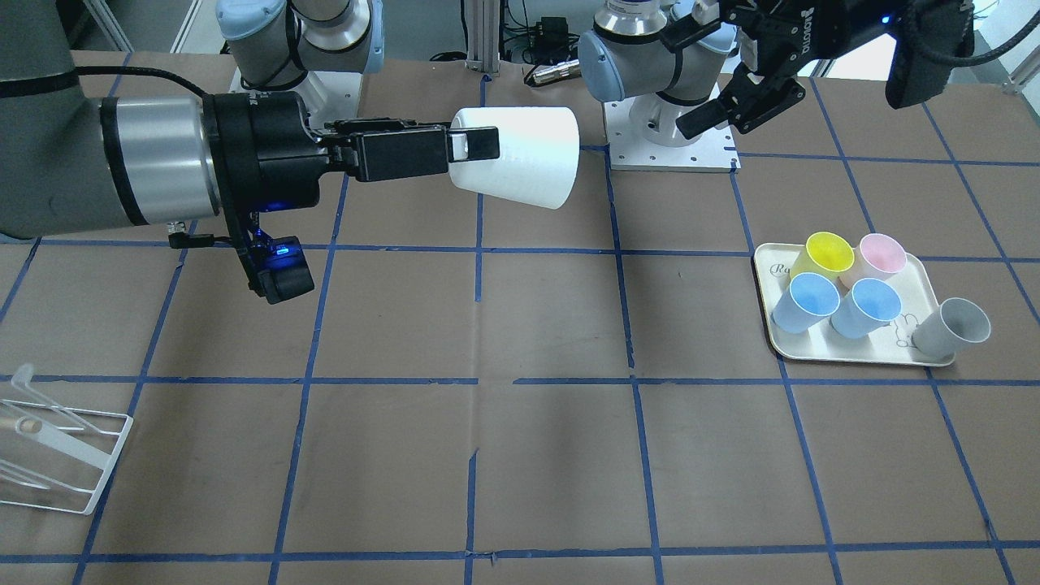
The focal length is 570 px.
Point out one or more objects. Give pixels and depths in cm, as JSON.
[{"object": "blue cup near tray corner", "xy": [808, 296], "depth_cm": 90.6}, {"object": "cream plastic tray", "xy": [774, 263], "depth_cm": 98.0}, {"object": "white wire cup rack", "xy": [21, 377], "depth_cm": 65.7}, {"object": "pink cup", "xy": [877, 256], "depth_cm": 94.4}, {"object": "grey cup", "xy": [955, 322], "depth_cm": 88.4}, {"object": "yellow cup", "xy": [825, 253], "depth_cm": 93.9}]
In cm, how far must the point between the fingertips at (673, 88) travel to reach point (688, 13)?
5.5
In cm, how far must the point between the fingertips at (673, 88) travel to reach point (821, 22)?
11.1
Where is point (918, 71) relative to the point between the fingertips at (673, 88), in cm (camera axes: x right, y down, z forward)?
14.6, 1.0, -5.9
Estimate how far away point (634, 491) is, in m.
0.783
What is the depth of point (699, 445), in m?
0.821
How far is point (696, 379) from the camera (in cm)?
86.7
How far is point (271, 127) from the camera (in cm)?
33.8
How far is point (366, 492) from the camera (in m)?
0.766
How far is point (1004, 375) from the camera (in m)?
0.896
